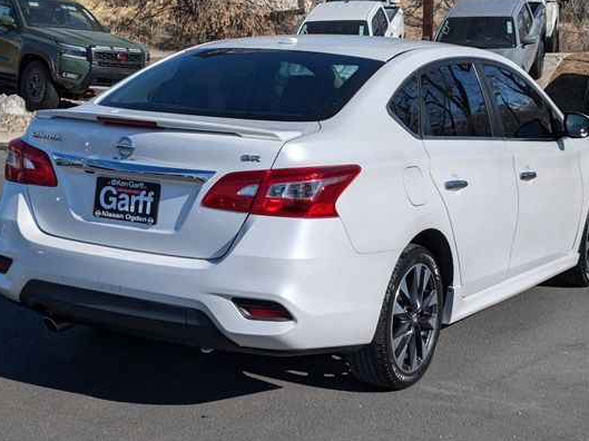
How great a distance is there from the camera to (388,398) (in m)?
5.01

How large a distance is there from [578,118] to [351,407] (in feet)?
9.11

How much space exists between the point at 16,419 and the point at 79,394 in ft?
1.27

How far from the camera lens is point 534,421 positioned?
478cm

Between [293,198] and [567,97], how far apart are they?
17068 millimetres

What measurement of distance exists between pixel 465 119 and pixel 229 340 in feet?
6.68

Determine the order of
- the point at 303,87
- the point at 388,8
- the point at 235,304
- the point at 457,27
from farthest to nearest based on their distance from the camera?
1. the point at 388,8
2. the point at 457,27
3. the point at 303,87
4. the point at 235,304

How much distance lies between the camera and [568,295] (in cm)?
718

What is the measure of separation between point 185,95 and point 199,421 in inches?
65.9

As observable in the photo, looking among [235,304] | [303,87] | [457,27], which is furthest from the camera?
[457,27]

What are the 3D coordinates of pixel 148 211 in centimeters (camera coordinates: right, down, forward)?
(-64, -4, 455)

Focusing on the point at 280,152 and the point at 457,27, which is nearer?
the point at 280,152

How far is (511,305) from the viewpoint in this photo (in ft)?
22.4

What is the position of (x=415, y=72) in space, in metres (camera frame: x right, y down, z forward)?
(0.63, -0.77, 5.35)

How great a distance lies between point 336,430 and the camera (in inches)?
180

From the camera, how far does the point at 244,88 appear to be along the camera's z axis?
5234 mm

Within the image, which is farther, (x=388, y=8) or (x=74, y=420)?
(x=388, y=8)

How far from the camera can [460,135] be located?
5.53 metres

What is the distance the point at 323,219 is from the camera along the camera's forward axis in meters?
4.39

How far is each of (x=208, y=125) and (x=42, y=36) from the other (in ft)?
42.2

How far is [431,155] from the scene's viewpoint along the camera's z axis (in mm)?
5140

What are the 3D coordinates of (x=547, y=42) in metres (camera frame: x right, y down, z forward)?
(6.64, -4.67, 27.08)
